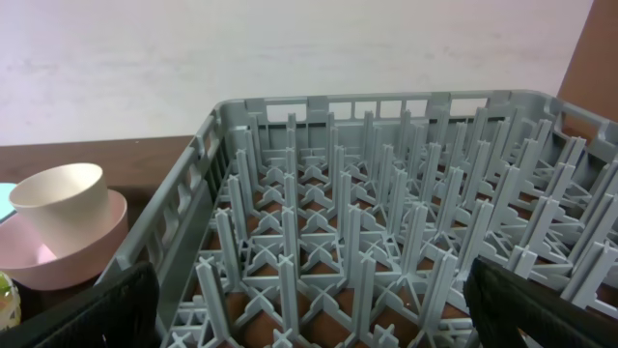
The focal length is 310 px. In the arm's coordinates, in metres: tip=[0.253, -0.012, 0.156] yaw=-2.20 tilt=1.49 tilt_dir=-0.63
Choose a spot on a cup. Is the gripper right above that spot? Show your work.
Cup: at (59, 206)
Where the gripper would land: below the image
Gap right in the image ≈ -0.224 m
Gap up in the image ≈ 0.158 m
Image right, in the arm's axes = (cos(yaw), sin(yaw)) = (cos(-2.20), sin(-2.20)) = (-0.589, -0.808)
Image up, in the arm's axes = (-sin(yaw), cos(yaw)) = (0.808, -0.589)
Move = gap right × image right + gap up × image up = -0.224 × (-0.589, -0.808) + 0.158 × (0.808, -0.589) = (0.260, 0.088) m
Target = tip + move = (0.253, -0.012) + (0.260, 0.088) = (0.513, 0.076) m
Length of the move = √(0.260² + 0.088²) = 0.274 m
Lined up (within 0.02 m)? 0.274 ≥ 0.02, so no
